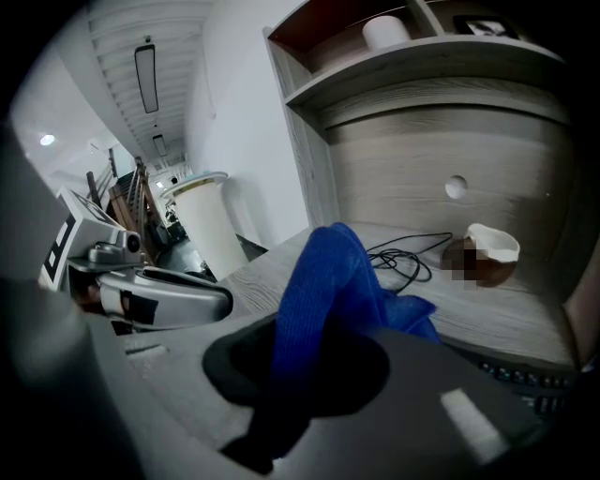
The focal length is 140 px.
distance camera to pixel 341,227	10.7 cm
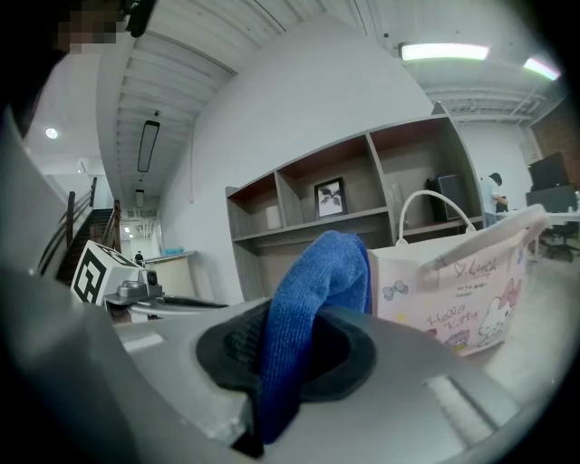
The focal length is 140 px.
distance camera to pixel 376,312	20.5 cm
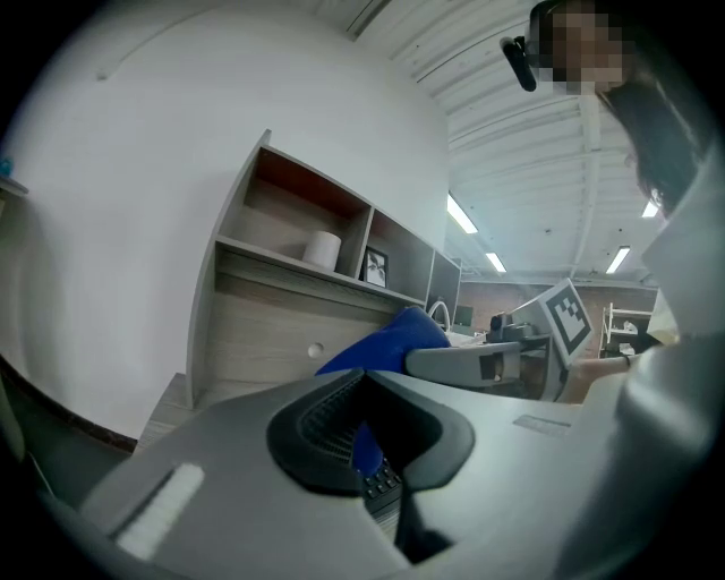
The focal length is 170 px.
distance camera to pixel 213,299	33.9 cm
